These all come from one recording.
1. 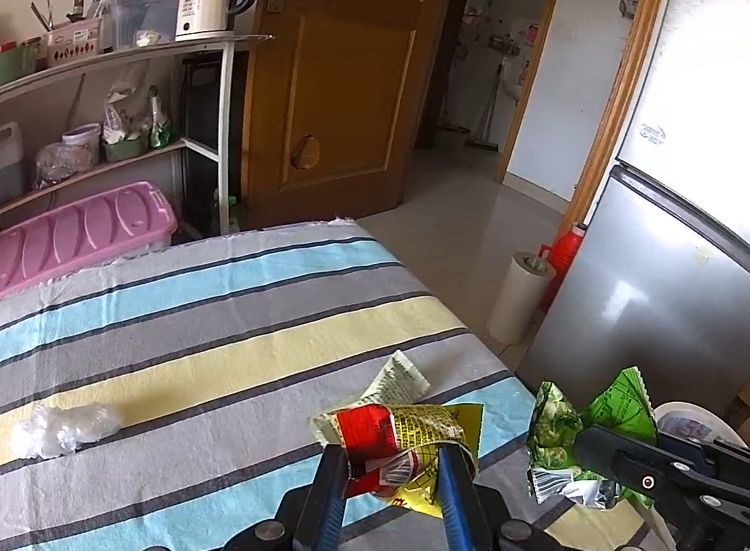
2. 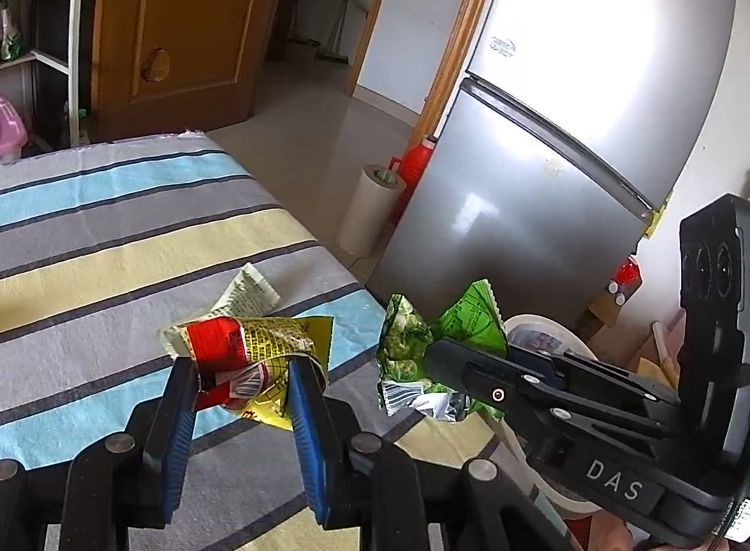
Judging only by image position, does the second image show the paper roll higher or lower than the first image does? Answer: higher
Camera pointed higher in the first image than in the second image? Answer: yes
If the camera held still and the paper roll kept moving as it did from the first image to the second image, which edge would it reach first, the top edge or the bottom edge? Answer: the top edge
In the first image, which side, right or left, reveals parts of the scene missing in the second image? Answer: left
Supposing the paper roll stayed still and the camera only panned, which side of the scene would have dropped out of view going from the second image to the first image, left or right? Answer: right
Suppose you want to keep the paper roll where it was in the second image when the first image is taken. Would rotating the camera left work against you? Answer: yes
